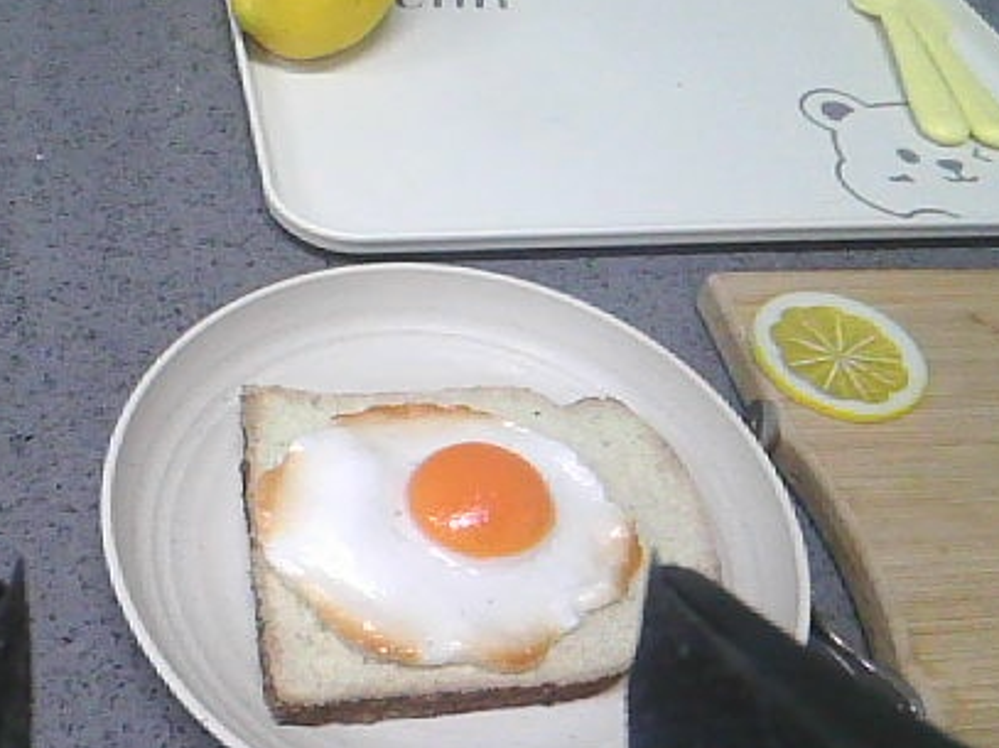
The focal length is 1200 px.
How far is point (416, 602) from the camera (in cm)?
31.7
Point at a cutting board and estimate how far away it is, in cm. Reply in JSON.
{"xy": [958, 511], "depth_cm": 37.2}
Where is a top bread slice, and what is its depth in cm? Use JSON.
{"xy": [320, 680], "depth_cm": 30.6}
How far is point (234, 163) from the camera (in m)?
0.480
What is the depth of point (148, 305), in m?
0.419
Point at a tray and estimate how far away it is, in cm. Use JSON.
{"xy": [609, 74], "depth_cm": 55.4}
